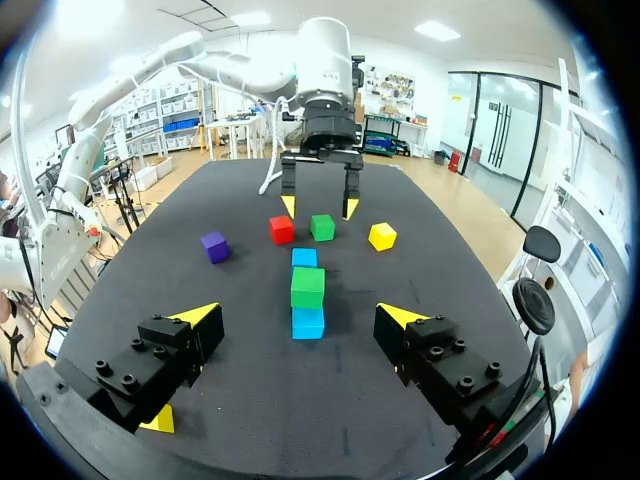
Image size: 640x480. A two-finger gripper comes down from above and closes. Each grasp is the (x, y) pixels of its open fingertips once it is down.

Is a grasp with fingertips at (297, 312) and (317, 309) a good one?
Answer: No

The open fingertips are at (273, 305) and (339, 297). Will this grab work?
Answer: Yes

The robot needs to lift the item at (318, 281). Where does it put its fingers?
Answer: [[280, 305], [332, 306]]

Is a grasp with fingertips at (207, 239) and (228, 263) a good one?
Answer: Yes

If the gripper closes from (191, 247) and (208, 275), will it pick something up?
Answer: No

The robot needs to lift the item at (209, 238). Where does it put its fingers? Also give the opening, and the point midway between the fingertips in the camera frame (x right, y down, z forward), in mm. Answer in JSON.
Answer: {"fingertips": [[200, 258], [231, 244]], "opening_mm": 53, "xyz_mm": [-133, 28, 290]}

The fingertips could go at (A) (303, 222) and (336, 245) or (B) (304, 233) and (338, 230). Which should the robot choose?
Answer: B

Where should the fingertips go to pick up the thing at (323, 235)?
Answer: [[305, 233], [337, 229]]

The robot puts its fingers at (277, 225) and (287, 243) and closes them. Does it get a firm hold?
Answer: Yes

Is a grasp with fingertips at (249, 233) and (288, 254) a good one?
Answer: No

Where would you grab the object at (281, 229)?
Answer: [[260, 226], [298, 247]]

